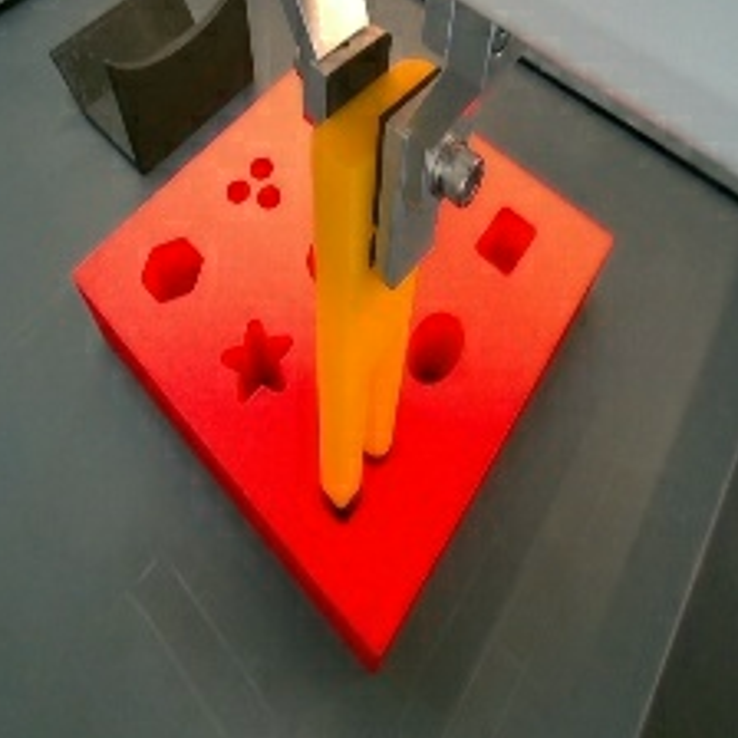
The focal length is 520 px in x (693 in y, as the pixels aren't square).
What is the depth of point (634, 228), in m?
0.375
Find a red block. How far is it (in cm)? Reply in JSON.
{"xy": [205, 291], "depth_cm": 28.9}
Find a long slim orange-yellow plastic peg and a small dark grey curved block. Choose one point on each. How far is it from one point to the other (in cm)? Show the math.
Long slim orange-yellow plastic peg: at (364, 324), depth: about 16.1 cm
Small dark grey curved block: at (146, 77), depth: about 35.8 cm
Offset across the image: about 19.3 cm
Depth offset = 35.8 - 16.1 = 19.7 cm
Distance = sqrt(offset across the image^2 + depth offset^2) = sqrt(19.3^2 + 19.7^2) = 27.6 cm
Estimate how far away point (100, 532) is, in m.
0.282
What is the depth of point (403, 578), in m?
0.228
